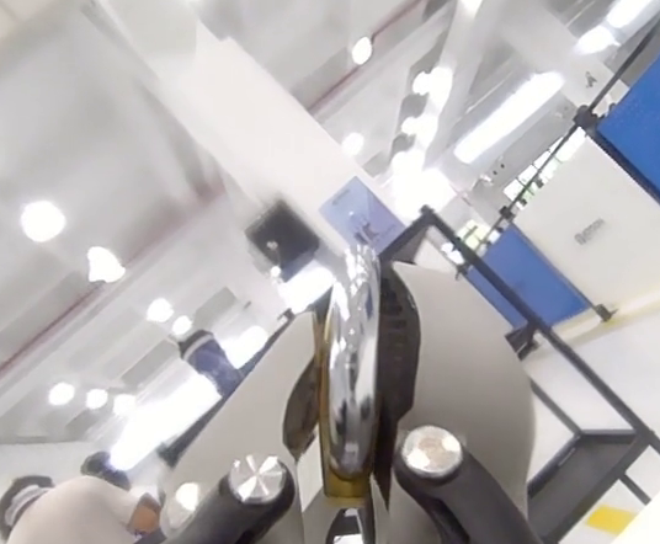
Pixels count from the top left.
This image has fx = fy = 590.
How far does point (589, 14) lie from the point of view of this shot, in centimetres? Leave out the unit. 577.9
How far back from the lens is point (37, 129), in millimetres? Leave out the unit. 4122
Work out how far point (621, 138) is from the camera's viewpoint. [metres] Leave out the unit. 3.028
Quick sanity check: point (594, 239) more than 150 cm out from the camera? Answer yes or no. Yes.
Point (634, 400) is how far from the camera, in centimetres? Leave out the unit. 261.5
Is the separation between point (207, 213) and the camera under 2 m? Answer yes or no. No.
